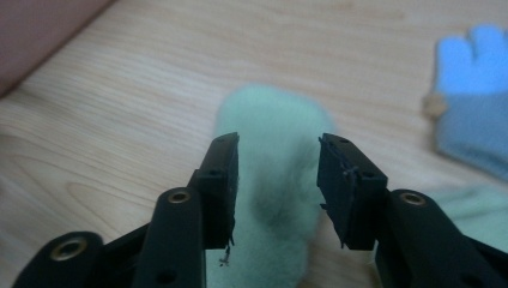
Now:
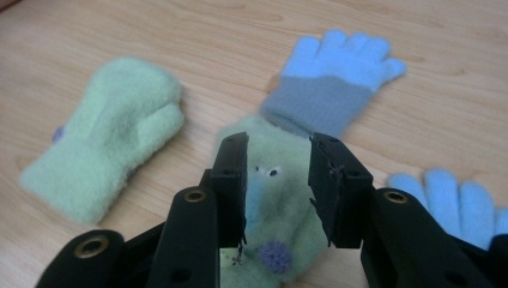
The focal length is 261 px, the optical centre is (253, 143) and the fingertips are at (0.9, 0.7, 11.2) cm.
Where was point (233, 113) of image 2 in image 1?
[392, 146]
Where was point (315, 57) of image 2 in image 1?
[474, 64]
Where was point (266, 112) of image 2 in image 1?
[458, 148]
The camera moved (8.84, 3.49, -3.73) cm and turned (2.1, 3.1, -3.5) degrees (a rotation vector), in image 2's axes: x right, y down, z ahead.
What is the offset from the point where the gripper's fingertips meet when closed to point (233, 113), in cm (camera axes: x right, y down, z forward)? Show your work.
Same point in image 1: (392, 146)
Lens distortion: small
Without the rotation = (392, 146) rotated by (-2.1, -3.1, 3.5) degrees = (374, 163)
Disparity in x = 374 - 233 = 141 px
Pixels from centre = 374 - 253 = 121 px
Depth = (focal length * move right - pixels from centre * move ahead) / disparity = (261 * 8.84 - 121 * (-3.73)) / 141 = (2307.24 - (-451.33)) / 141 = 2758.57 / 141 = 19.6 cm
Right of the camera = (x - centre x) * depth / focal length = (233 - 253) * 19.6 / 261 = -1.5 cm
Down from the camera = (y - centre y) * depth / focal length = (113 - 143) * 19.6 / 261 = -2.3 cm
Offset = (right, down, depth) - fingertips = (-1.5, -2.3, 19.6) - (0.9, 0.7, 11.2) = (-2.4, -3.0, 8.4) cm
Between the fingers? no
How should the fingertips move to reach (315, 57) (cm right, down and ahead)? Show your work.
Same point in image 1: (474, 64)
Lens distortion: small
Without the rotation = (474, 64) rotated by (-2.1, -3.1, 3.5) degrees = (453, 90)
Disparity in x = 453 - 315 = 138 px
Pixels from centre = 453 - 253 = 200 px
Depth = (focal length * move right - pixels from centre * move ahead) / disparity = (261 * 8.84 - 200 * (-3.73)) / 138 = (2307.24 - (-746)) / 138 = 3053.24 / 138 = 22.1 cm
Right of the camera = (x - centre x) * depth / focal length = (315 - 253) * 22.1 / 261 = 5.2 cm
Down from the camera = (y - centre y) * depth / focal length = (57 - 143) * 22.1 / 261 = -7.3 cm
Offset = (right, down, depth) - fingertips = (5.2, -7.3, 22.1) - (0.9, 0.7, 11.2) = (4.3, -8.0, 10.9) cm
Between the fingers? no
